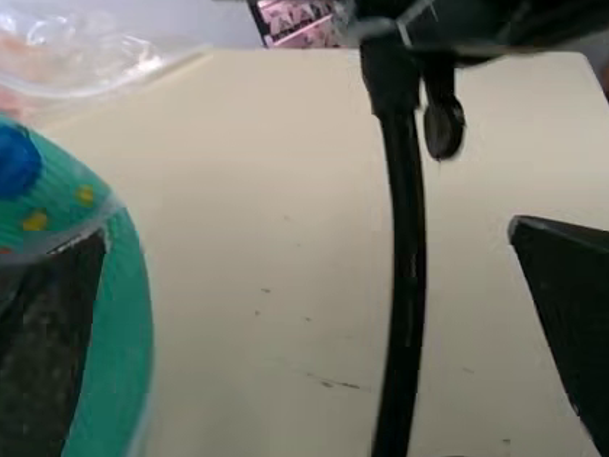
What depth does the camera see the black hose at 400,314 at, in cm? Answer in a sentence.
The black hose at 400,314 sits 12.4 centimeters from the camera.

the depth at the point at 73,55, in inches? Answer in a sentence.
The depth of the point at 73,55 is 20.9 inches.

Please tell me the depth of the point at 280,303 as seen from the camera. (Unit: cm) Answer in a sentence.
The depth of the point at 280,303 is 27.9 centimeters.

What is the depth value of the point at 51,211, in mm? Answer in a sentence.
In this image, the depth of the point at 51,211 is roughly 147 millimeters.

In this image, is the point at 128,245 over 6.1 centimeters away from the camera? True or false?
True.

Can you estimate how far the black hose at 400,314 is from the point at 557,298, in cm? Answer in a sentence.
The straight-line distance between the point at 557,298 and the black hose at 400,314 is 3.7 centimeters.

